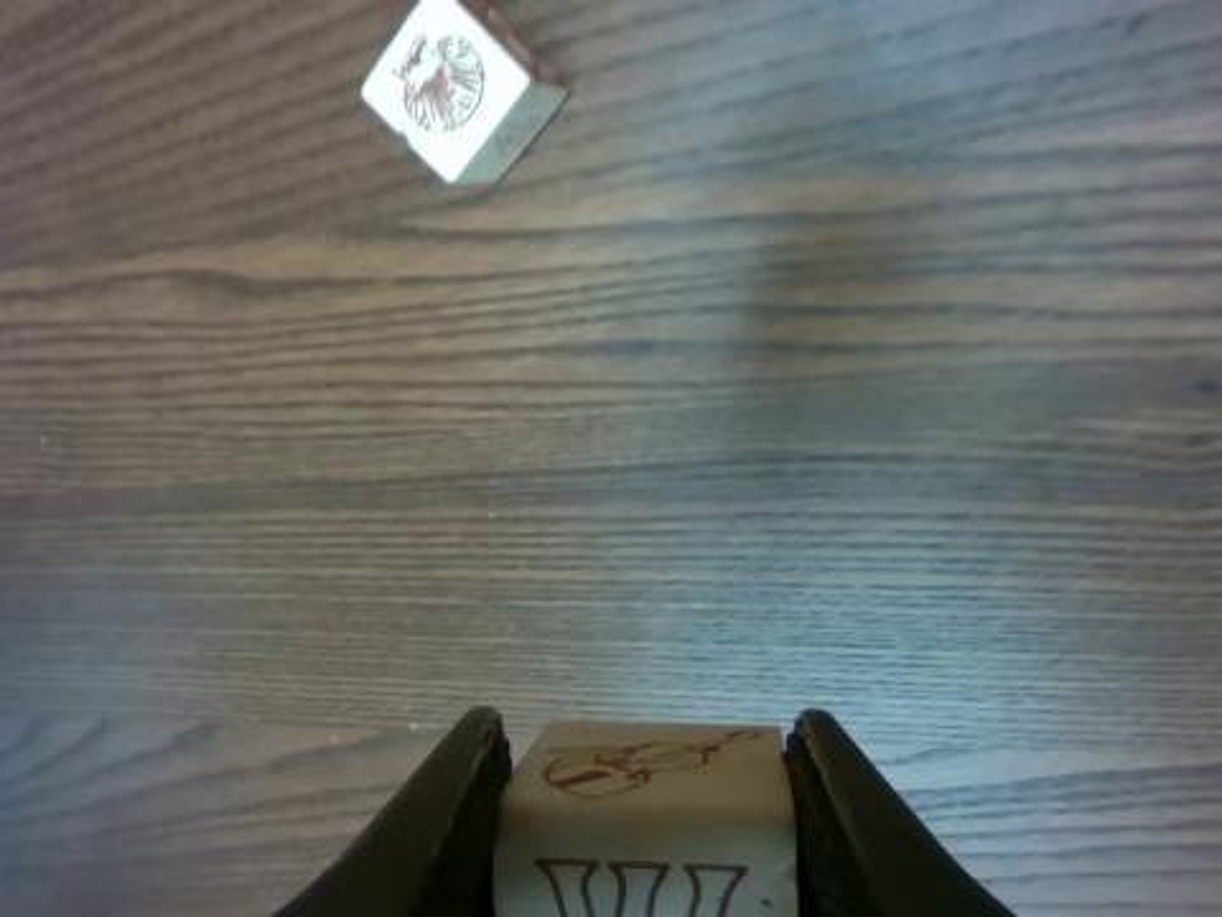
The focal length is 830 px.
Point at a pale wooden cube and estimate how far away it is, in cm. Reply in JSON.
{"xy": [642, 806], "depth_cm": 8.2}
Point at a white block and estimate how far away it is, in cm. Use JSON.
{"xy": [462, 90], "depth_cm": 17.9}
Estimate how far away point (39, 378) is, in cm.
26.7
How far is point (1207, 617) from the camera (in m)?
0.208
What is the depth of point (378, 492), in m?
0.251
